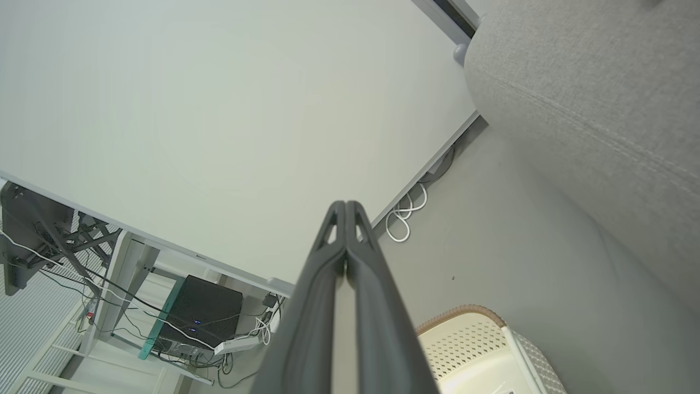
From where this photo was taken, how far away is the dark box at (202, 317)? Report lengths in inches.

~71.6 inches

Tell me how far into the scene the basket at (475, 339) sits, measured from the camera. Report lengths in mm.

~437 millimeters

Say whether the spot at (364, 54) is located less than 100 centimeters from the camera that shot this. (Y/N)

Y

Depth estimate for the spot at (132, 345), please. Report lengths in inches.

~60.5 inches

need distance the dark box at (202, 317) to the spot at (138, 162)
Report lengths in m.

~1.518 meters

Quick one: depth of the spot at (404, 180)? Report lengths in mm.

~808 millimeters

